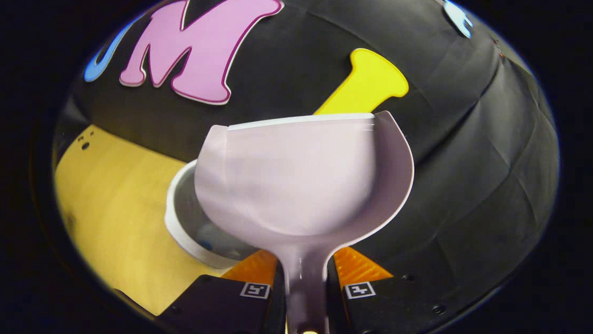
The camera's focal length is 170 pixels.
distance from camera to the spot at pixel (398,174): 13 cm
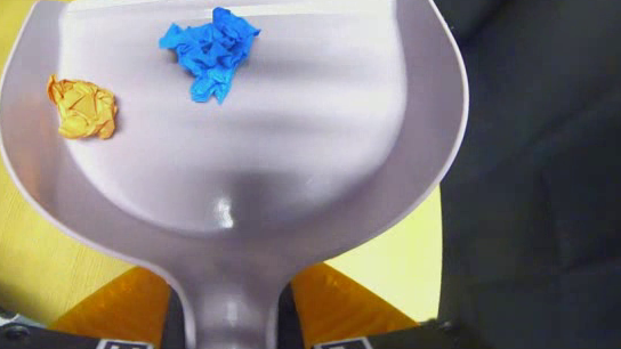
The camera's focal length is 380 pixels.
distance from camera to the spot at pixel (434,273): 42 cm
